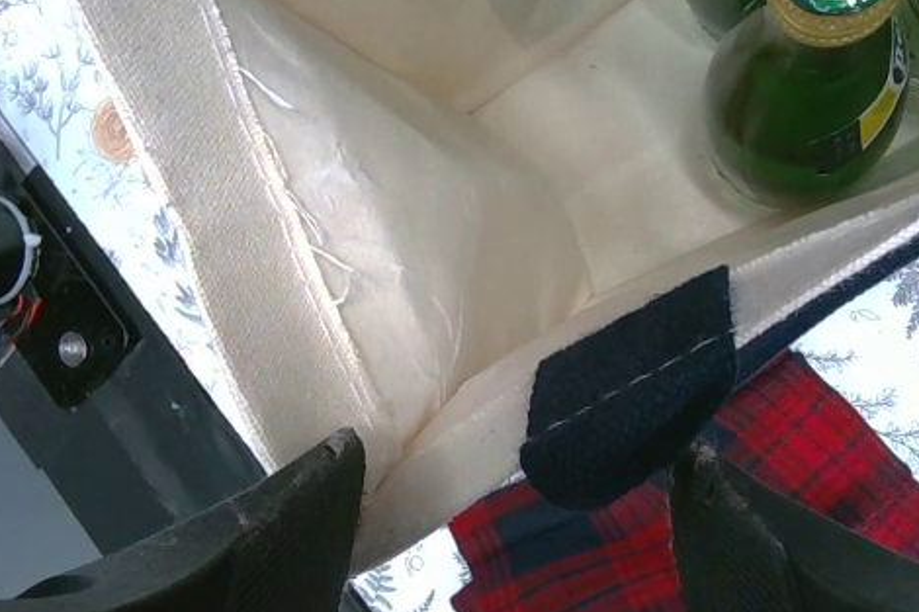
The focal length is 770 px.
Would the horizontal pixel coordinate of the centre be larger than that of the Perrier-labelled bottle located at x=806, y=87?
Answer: no
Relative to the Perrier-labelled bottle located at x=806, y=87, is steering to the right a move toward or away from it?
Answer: toward
